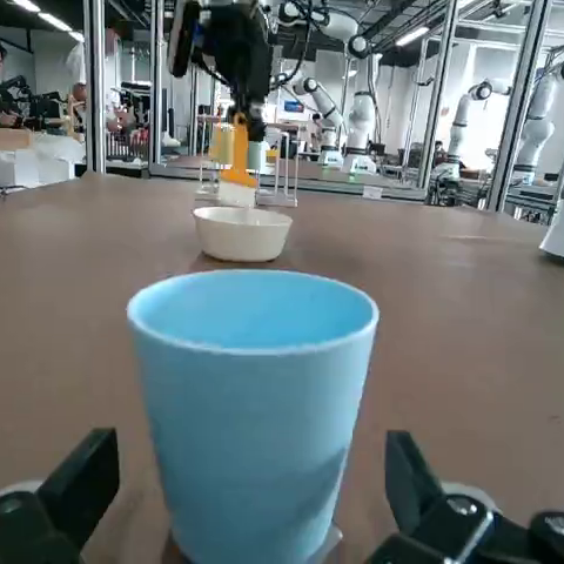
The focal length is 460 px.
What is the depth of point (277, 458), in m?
0.12
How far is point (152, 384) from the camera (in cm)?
12.0
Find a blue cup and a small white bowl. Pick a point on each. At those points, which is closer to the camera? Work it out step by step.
Blue cup: at (255, 355), depth ≈ 10.6 cm
Small white bowl: at (234, 234), depth ≈ 50.1 cm
Depths: 10.6 < 50.1
Closer to the camera: blue cup
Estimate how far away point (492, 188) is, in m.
1.39
